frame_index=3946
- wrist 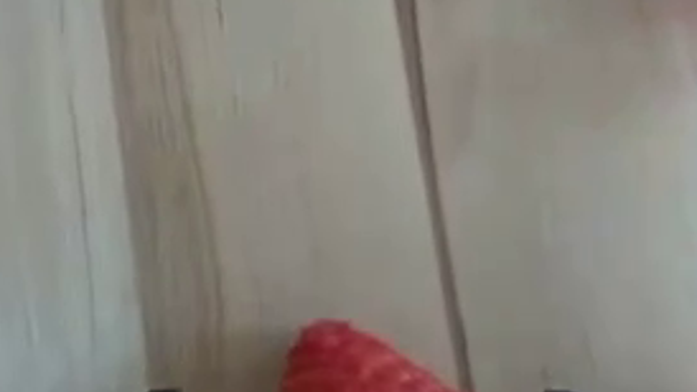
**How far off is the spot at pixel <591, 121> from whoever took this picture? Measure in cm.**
13.1

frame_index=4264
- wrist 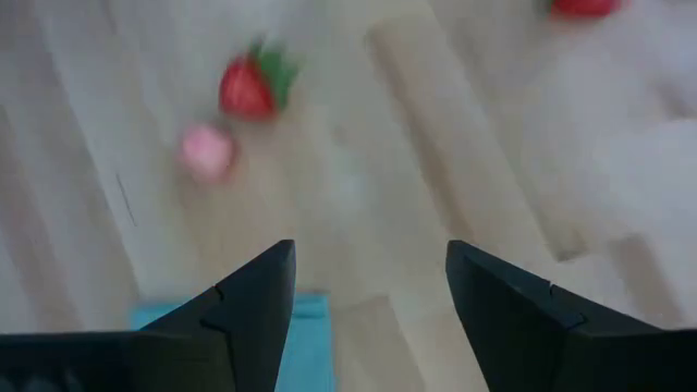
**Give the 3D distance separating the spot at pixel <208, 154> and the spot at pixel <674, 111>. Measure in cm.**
24.2

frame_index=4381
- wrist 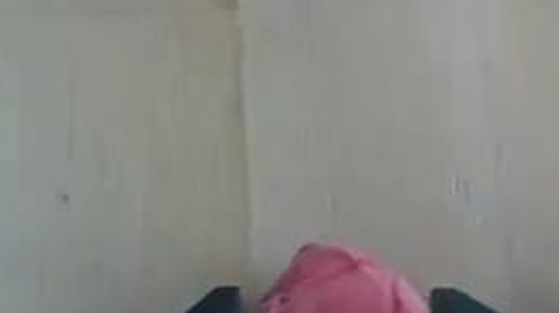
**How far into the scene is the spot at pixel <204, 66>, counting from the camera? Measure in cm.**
12.0

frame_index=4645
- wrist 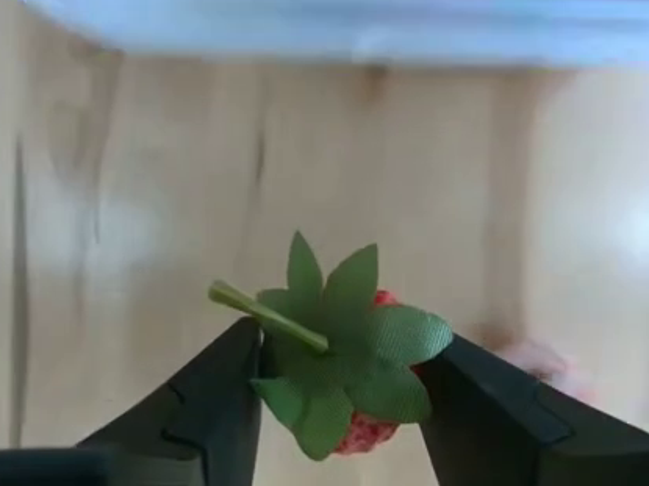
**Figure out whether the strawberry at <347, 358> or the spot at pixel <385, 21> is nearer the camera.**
strawberry at <347, 358>

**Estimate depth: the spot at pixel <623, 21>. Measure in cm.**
14.0

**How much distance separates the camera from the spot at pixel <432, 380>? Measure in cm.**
9.2

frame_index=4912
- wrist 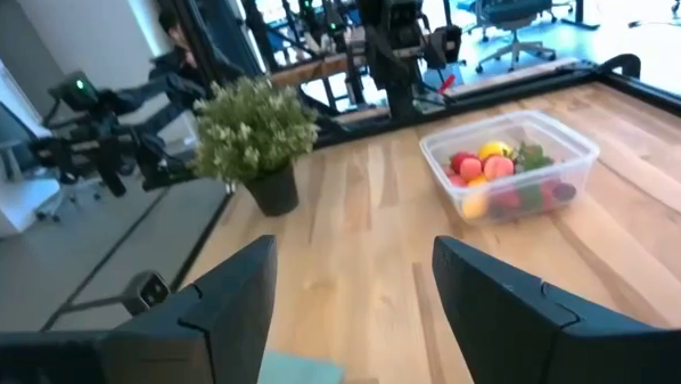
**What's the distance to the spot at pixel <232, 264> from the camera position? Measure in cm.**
8.3

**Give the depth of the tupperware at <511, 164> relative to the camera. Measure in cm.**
44.9

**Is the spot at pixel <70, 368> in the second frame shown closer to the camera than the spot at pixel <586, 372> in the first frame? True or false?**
True.

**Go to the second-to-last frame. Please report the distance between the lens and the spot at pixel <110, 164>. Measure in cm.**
11.3

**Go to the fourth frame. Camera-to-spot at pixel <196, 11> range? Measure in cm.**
11.3

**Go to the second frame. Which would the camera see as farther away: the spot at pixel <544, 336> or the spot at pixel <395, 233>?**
spot at pixel <395, 233>

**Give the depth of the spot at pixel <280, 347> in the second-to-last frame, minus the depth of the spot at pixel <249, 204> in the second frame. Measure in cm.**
-11.4

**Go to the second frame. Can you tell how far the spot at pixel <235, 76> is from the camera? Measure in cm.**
18.2

